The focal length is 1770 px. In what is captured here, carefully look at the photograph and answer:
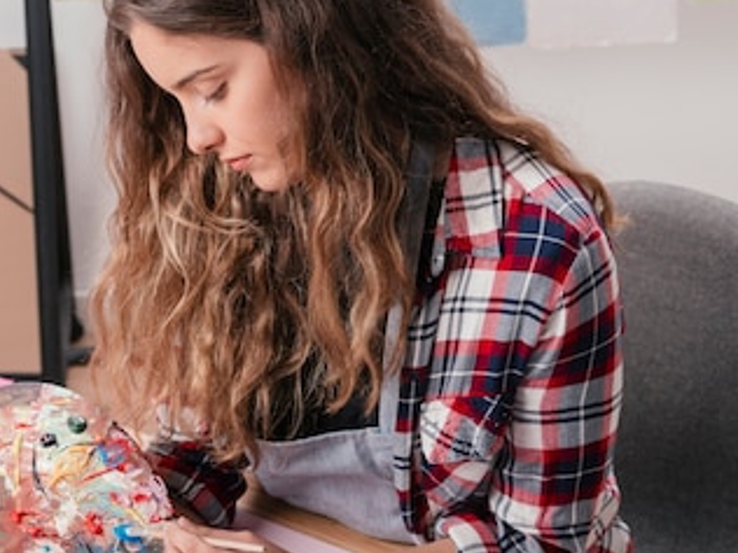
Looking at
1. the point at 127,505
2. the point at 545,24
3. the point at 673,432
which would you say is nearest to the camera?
the point at 127,505

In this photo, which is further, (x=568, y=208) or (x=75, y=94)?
(x=75, y=94)

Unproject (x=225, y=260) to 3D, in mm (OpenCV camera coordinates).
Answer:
(-126, -14, 1548)

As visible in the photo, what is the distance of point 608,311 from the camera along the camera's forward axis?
4.78ft

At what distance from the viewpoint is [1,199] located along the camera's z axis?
3.22 metres

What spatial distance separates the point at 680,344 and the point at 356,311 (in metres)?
0.43

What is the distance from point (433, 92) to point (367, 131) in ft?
0.26

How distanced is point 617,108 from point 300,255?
6.12 feet

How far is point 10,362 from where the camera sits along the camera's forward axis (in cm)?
328

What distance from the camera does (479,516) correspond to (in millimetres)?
1499

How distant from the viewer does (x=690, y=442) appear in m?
1.78

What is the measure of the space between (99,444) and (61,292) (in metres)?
1.87

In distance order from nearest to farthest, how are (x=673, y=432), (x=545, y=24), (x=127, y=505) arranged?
(x=127, y=505), (x=673, y=432), (x=545, y=24)

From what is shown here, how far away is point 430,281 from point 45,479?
0.36 metres

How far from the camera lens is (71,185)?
10.9 feet

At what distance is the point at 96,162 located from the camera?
10.8ft

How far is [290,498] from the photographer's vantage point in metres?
1.62

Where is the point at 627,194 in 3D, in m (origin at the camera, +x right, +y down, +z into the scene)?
(0.26, -0.08, 1.83)

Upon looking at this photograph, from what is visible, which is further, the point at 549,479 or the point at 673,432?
the point at 673,432

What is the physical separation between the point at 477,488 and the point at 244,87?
389 millimetres

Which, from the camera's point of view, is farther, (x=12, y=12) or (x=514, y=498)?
(x=12, y=12)

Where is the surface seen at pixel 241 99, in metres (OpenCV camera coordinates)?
(-0.10, -0.14, 1.39)

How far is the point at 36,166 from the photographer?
2986 mm
